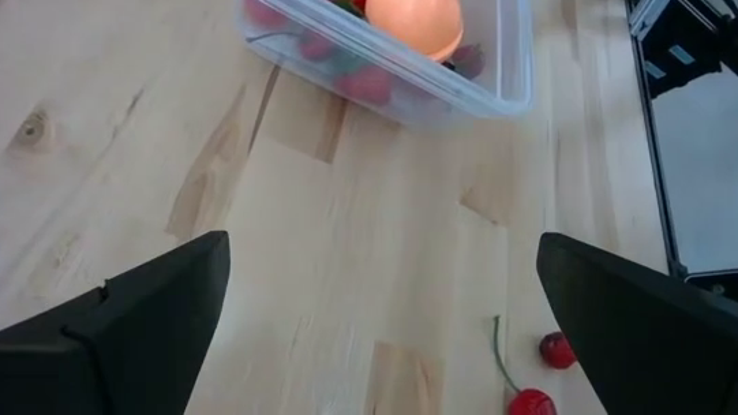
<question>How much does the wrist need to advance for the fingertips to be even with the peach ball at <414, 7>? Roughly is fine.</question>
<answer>5 inches from the fingertips.</answer>
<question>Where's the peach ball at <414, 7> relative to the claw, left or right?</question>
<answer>Right, I think.</answer>
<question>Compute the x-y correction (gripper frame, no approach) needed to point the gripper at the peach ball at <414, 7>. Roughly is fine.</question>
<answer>Move the gripper 1 inch to the right and 2 inches up.</answer>
